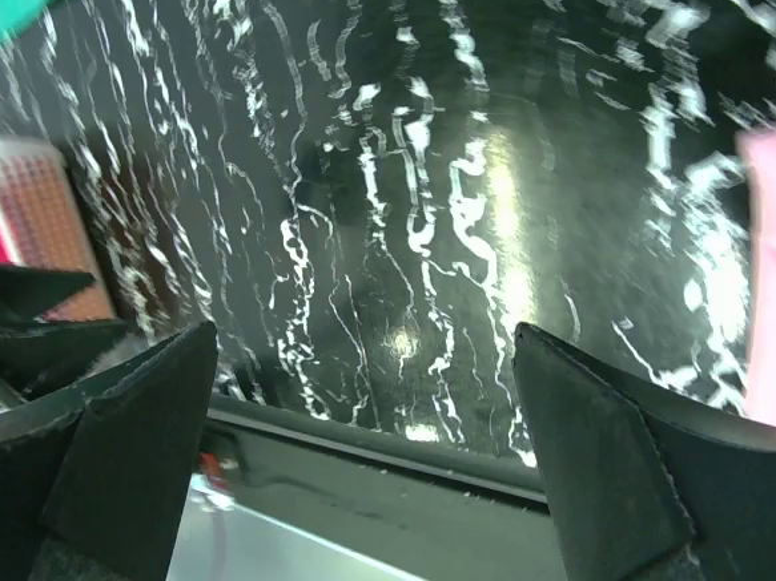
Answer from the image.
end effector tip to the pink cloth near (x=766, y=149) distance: 20.5 centimetres
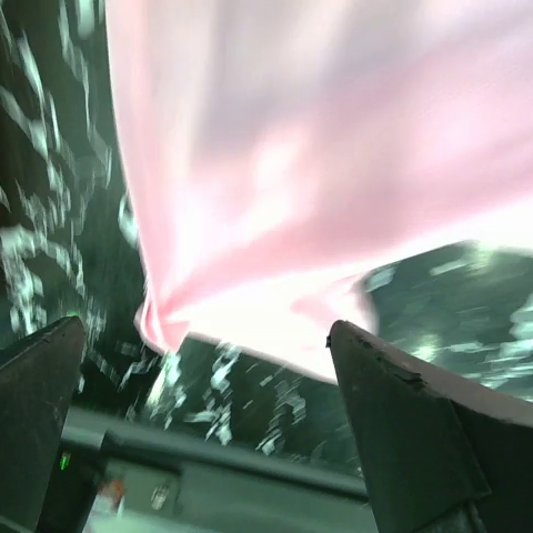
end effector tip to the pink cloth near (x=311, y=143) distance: 9.7 centimetres
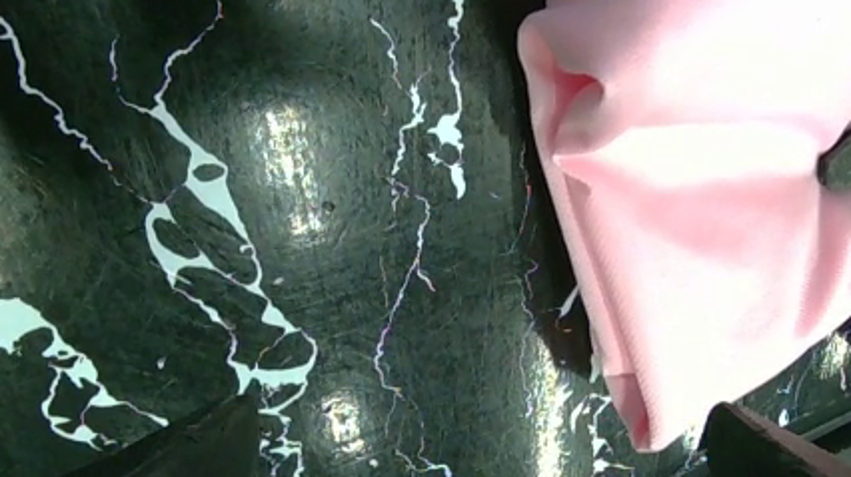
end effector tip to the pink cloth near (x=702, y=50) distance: 11.8 centimetres
